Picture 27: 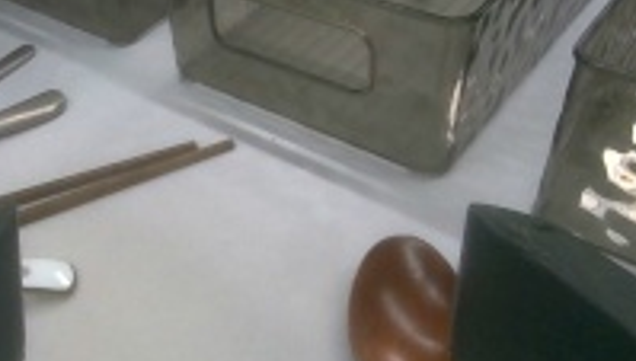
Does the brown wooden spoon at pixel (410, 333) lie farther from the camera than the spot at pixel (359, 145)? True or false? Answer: false
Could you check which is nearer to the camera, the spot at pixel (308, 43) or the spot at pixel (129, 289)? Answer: Closer: the spot at pixel (129, 289)
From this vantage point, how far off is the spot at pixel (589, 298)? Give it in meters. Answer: The depth is 0.08 m.
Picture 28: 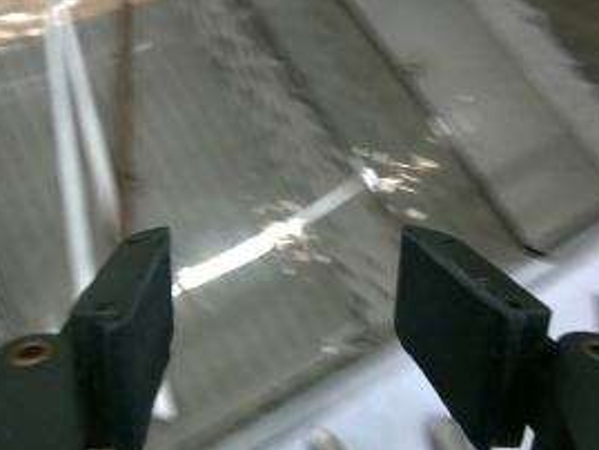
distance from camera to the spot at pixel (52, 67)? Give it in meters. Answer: 0.26 m from the camera.
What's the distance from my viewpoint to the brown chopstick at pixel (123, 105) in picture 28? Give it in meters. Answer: It's about 0.26 m away.
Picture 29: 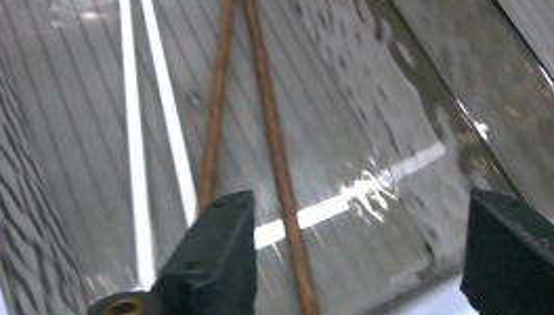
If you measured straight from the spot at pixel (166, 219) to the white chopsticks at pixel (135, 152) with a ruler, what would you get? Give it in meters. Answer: Approximately 0.04 m.
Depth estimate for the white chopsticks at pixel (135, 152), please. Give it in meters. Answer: Looks like 0.22 m.
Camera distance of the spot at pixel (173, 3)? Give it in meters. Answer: The camera is 0.26 m from the spot at pixel (173, 3).
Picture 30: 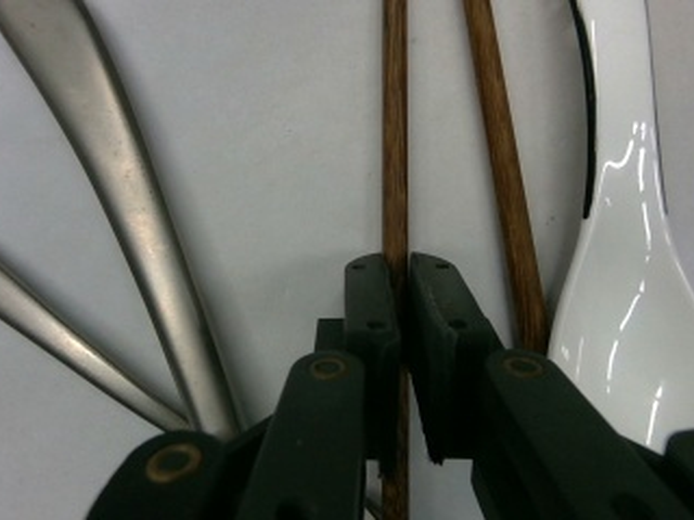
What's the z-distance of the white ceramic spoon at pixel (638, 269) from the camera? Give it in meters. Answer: Close to 0.09 m.
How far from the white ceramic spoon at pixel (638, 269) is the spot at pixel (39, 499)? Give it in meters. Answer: Around 0.14 m, point to point.
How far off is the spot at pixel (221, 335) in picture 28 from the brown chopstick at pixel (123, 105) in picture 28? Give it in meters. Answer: roughly 0.14 m
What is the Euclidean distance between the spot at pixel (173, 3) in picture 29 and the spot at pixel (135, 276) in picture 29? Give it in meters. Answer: I get 0.15 m.
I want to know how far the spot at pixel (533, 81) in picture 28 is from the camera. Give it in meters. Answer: Looks like 0.34 m.
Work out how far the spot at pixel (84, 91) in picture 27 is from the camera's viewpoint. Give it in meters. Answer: It's 0.36 m away.
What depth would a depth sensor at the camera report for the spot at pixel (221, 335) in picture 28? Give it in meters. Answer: Close to 0.23 m.
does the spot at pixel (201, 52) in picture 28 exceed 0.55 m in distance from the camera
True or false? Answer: false
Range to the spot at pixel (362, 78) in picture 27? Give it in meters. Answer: I'd say 0.31 m.
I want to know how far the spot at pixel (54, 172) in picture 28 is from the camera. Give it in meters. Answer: That's 0.24 m.
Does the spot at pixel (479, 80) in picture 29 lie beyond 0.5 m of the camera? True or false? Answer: false
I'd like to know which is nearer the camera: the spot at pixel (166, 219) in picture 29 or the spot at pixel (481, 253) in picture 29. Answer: Pretty sure it's the spot at pixel (481, 253) in picture 29.
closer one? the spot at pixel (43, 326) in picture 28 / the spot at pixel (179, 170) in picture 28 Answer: Looks like the spot at pixel (43, 326) in picture 28.
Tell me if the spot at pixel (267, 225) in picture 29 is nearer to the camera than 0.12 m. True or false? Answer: false
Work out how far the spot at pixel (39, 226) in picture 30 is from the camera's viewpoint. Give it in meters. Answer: The depth is 0.11 m.
